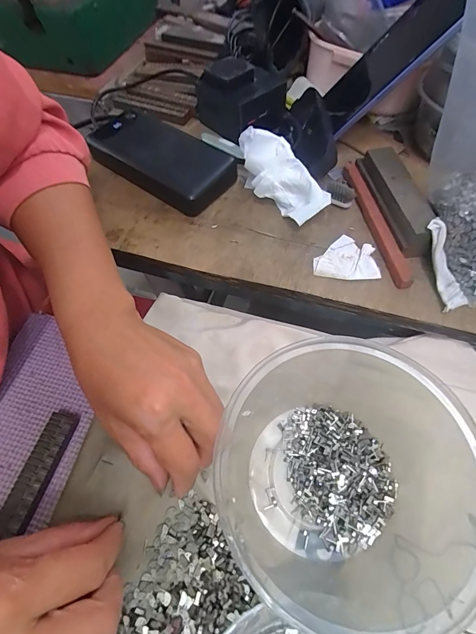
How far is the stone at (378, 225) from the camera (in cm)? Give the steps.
Opposite edges: (349, 162), (408, 287)
Real size ≈ 12.6 cm
Size in the image = √((408 - 349)² + (287 - 162)²) = 138 px
Focal length ≈ 330 px
Distance from the camera = focal length · real size / size in the image = 330 · 12.6 / 138 = 30.1 cm
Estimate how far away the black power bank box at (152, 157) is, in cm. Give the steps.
Opposite edges: (103, 123), (223, 194)
Real size ≈ 14.4 cm
Size in the image = √((223 - 103)² + (194 - 123)²) = 139 px
Distance from the camera = focal length · real size / size in the image = 330 · 14.4 / 139 = 34.2 cm
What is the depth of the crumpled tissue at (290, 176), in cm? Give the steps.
Opposite edges: (242, 133), (311, 218)
Real size ≈ 10.1 cm
Size in the image = √((311 - 242)² + (218 - 133)²) = 109 px
Distance from the camera = focal length · real size / size in the image = 330 · 10.1 / 109 = 30.6 cm
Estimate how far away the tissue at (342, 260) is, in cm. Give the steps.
Opposite edges: (312, 267), (379, 267)
Real size ≈ 5.7 cm
Size in the image = 379 - 312 = 67 px
Distance from the camera = focal length · real size / size in the image = 330 · 5.7 / 67 = 28.1 cm
